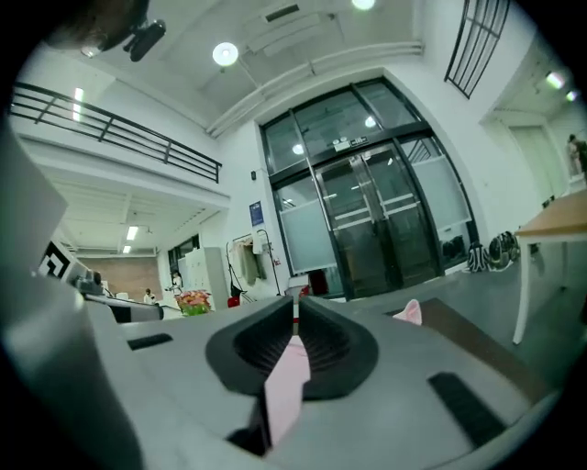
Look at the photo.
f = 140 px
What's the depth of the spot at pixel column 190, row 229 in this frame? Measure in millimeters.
3587 mm

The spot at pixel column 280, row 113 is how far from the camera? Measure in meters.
2.961 m

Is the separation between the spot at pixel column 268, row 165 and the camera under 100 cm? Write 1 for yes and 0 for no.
0

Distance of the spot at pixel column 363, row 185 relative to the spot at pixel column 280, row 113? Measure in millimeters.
2869 mm

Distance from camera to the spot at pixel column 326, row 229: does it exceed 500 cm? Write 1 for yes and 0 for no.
0

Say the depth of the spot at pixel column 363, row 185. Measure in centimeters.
215.9 cm

